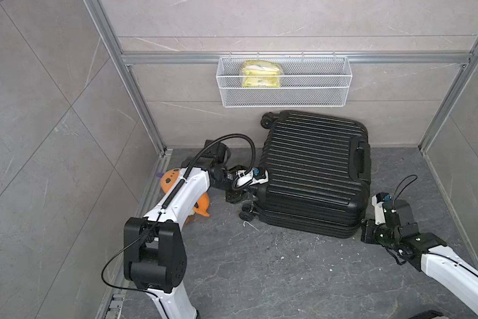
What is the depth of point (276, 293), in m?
0.84
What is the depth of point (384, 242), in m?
0.73
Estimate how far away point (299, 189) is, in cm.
82.5
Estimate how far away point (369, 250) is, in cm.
93.2
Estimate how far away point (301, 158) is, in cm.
91.0
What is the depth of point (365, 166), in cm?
90.0
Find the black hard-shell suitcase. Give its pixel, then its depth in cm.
(316, 169), 88.6 cm
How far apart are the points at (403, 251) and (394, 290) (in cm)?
30.2
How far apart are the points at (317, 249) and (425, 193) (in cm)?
50.0
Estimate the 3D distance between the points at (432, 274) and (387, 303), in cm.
31.2
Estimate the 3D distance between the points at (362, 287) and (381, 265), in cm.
10.1
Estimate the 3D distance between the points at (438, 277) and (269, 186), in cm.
47.4
